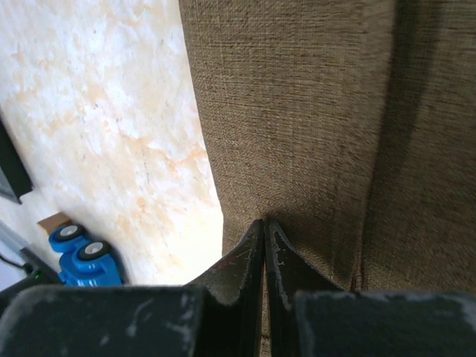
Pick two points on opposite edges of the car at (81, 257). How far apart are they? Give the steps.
Real size ~ 5.2 cm
Endpoints: (60, 264), (112, 249)
Apparent size = sqrt((112 - 60)**2 + (264 - 249)**2) = 54 px
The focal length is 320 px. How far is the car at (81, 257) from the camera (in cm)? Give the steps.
Distance from the camera = focal length * real size / apparent size = 320 * 5.2 / 54 = 30.8 cm
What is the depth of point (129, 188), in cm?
23.0
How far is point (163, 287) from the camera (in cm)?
3.4
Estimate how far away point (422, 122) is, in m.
0.093
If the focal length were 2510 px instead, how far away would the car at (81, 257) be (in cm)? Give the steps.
Distance from the camera = focal length * real size / apparent size = 2510 * 5.2 / 54 = 241.7 cm
